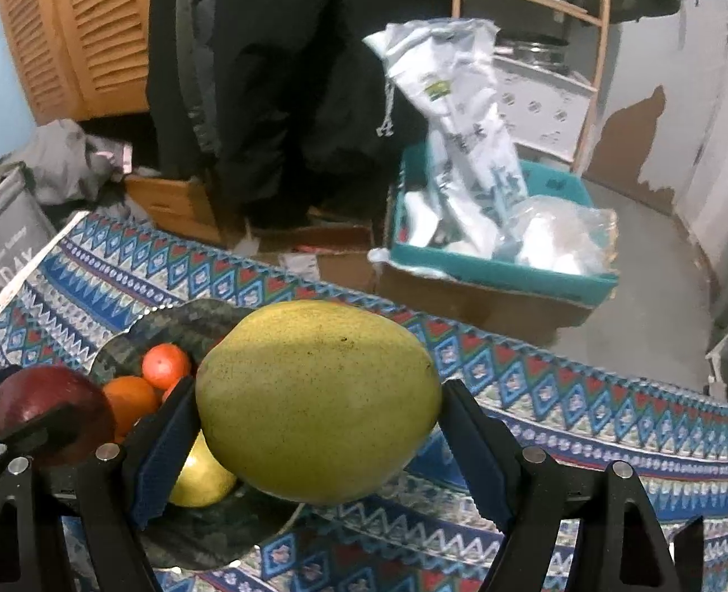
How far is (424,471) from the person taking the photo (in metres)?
0.24

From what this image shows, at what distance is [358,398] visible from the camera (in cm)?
8.4

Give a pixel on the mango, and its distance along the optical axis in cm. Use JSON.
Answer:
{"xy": [319, 400], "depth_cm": 8.2}

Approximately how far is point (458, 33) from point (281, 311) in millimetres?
488

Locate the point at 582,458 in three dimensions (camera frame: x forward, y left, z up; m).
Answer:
(0.253, -0.213, -0.151)

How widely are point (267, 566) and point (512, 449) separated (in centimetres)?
23.0

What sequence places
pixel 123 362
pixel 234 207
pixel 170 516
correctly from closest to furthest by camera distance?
pixel 170 516, pixel 123 362, pixel 234 207

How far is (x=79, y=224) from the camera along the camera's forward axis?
405mm

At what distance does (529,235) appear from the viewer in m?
0.45

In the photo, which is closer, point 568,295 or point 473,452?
point 473,452

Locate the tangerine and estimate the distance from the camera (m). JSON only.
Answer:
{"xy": [166, 366], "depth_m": 0.264}

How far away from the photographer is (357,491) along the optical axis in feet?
0.29

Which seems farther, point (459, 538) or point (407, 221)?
point (407, 221)

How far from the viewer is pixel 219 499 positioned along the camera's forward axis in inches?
8.27

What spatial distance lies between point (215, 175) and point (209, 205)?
75 mm

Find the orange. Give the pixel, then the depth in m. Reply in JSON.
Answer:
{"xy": [130, 403], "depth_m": 0.226}

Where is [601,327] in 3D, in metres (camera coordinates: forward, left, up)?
(0.793, -0.666, -0.086)

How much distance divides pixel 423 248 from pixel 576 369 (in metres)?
0.23

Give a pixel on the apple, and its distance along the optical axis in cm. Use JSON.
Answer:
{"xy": [45, 405], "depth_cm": 9.5}

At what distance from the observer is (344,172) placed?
574 millimetres

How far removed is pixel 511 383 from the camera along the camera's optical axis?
0.954 ft

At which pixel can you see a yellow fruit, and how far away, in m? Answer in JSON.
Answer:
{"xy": [202, 475], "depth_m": 0.197}
